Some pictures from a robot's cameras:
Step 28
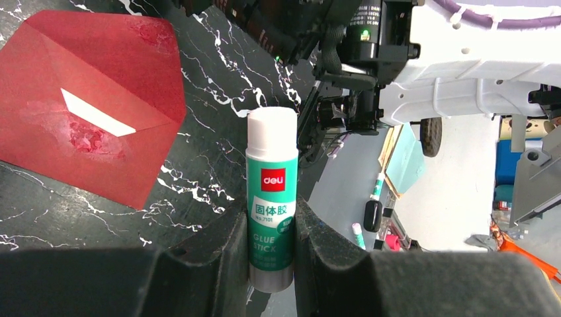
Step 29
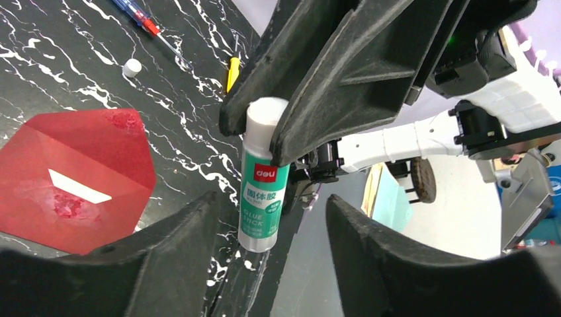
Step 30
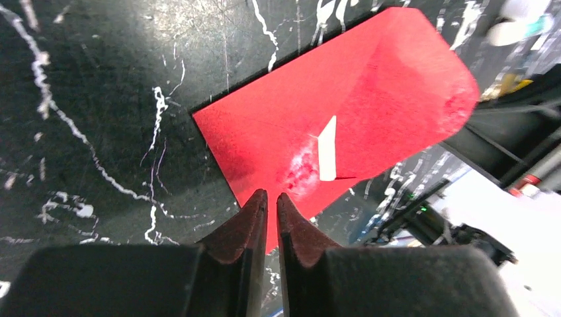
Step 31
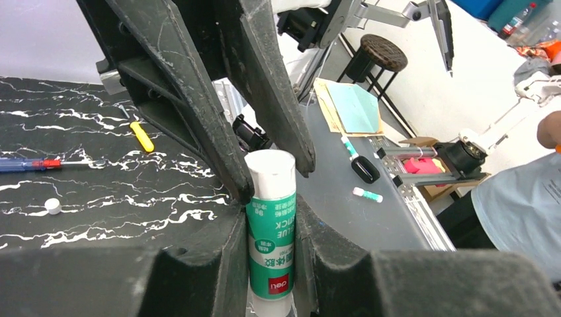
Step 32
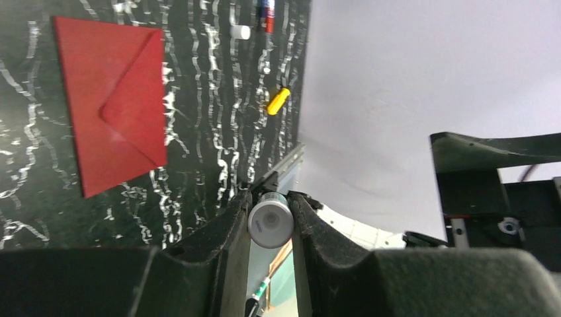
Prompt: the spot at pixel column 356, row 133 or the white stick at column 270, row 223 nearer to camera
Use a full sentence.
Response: Comparing the spot at pixel column 356, row 133 with the white stick at column 270, row 223, the nearer to the camera is the white stick at column 270, row 223.

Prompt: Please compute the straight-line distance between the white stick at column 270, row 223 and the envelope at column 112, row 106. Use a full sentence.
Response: Measured point to point, the white stick at column 270, row 223 and the envelope at column 112, row 106 are 244 mm apart.

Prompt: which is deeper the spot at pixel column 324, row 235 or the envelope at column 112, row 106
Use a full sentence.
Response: Ranking the spot at pixel column 324, row 235 and the envelope at column 112, row 106 by depth, the farther comes out as the envelope at column 112, row 106.

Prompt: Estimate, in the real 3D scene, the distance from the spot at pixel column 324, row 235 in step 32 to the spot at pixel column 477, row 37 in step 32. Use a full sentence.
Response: The segment joining the spot at pixel column 324, row 235 in step 32 and the spot at pixel column 477, row 37 in step 32 has a length of 719 mm.

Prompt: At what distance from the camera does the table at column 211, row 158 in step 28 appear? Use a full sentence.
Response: From the lens, the table at column 211, row 158 in step 28 is about 387 mm away.

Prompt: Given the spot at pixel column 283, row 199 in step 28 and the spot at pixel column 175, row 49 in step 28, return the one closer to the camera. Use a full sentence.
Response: The spot at pixel column 283, row 199 in step 28 and the spot at pixel column 175, row 49 in step 28 differ in depth, and the closer of them is the spot at pixel column 283, row 199 in step 28.

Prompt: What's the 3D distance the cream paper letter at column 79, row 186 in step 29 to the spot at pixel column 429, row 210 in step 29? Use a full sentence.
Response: Between the cream paper letter at column 79, row 186 in step 29 and the spot at pixel column 429, row 210 in step 29, the distance is 2658 mm.

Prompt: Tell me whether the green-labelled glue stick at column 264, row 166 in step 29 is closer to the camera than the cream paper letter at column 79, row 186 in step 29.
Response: Yes

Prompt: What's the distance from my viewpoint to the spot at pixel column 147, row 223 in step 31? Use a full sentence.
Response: The spot at pixel column 147, row 223 in step 31 is at a depth of 534 mm.

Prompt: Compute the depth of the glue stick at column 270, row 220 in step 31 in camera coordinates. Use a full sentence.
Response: The glue stick at column 270, row 220 in step 31 appears at a camera distance of 104 mm.

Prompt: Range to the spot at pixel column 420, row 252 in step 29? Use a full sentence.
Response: The distance between the lens and the spot at pixel column 420, row 252 in step 29 is 70 mm.

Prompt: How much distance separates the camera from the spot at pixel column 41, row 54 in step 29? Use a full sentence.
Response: The range from the camera to the spot at pixel column 41, row 54 in step 29 is 348 mm.

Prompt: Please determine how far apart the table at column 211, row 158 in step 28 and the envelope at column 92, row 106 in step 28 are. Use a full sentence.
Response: The estimated distance from the envelope at column 92, row 106 in step 28 to the table at column 211, row 158 in step 28 is 153 mm.

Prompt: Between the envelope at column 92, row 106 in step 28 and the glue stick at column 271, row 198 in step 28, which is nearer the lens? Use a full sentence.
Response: Comparing how far the glue stick at column 271, row 198 in step 28 and the envelope at column 92, row 106 in step 28 are from the camera, the nearer is the glue stick.

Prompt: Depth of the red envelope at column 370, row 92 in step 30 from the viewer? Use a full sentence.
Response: The z-distance from the camera to the red envelope at column 370, row 92 in step 30 is 178 mm.

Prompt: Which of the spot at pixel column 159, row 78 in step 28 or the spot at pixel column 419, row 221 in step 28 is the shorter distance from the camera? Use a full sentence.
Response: Comparing the spot at pixel column 159, row 78 in step 28 and the spot at pixel column 419, row 221 in step 28, the smaller distance from the camera belongs to the spot at pixel column 159, row 78 in step 28.

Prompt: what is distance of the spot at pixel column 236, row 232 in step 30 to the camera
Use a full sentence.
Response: The distance from the camera to the spot at pixel column 236, row 232 in step 30 is 89 mm.

